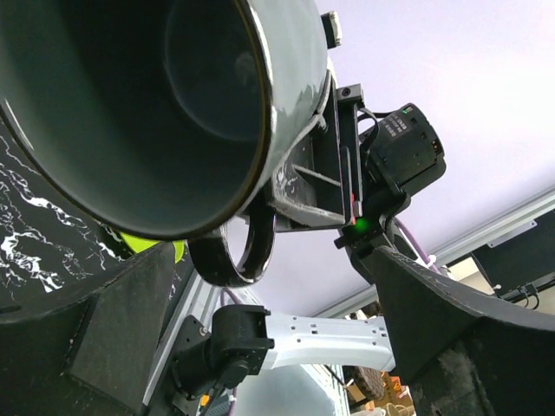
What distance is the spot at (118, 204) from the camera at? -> 0.110 metres.
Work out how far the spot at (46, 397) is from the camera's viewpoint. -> 0.066 metres.
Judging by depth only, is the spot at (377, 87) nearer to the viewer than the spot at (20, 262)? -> No.
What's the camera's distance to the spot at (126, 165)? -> 0.125 metres.
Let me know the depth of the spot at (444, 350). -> 0.082 metres.
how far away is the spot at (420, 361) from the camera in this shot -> 0.096 metres.
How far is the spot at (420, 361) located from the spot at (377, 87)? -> 0.586 metres.
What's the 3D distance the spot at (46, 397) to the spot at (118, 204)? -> 0.059 metres.
